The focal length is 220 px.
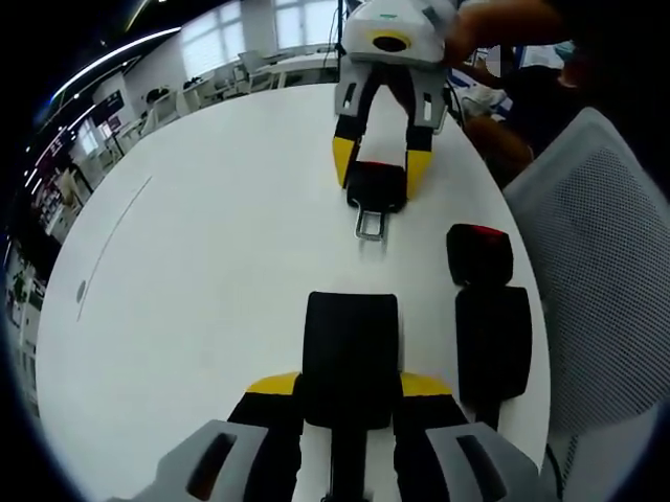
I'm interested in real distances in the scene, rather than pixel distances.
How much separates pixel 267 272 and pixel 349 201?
0.093 metres

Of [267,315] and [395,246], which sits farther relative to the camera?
[395,246]

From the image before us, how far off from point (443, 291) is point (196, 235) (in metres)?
0.230

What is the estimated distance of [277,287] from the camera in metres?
0.158

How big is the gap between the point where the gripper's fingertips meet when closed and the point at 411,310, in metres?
0.061

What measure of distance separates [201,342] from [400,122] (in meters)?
0.386

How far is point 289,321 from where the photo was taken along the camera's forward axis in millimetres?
145

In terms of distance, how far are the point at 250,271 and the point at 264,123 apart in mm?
304

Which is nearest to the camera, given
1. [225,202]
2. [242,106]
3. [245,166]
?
[225,202]

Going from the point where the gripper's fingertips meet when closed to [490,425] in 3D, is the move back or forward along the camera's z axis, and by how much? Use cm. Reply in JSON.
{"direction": "back", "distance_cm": 2.2}

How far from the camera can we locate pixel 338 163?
0.194 meters

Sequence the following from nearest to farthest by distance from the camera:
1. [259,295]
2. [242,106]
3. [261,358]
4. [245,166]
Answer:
[261,358] → [259,295] → [245,166] → [242,106]

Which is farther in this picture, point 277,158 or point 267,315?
point 277,158

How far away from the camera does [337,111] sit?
0.170 meters

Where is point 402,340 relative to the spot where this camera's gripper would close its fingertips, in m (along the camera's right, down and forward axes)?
(0.034, -0.011, 0.022)

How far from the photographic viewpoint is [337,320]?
0.116m

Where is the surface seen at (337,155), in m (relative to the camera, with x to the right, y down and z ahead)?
(-0.008, -0.106, 0.190)

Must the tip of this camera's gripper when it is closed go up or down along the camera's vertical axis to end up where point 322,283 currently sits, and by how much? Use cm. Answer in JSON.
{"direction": "up", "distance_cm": 4.7}

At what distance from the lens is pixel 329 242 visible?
0.177 meters

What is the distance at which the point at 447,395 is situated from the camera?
0.074m

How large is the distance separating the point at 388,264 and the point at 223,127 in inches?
16.96

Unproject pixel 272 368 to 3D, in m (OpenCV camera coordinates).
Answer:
(-0.047, 0.065, 0.129)

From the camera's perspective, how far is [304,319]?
0.146 meters

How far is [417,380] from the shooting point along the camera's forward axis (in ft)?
0.297

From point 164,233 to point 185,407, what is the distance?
187 mm

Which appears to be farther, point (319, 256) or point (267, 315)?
point (319, 256)

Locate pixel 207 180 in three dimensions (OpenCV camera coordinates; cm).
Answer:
(-17.9, -11.4, 23.3)
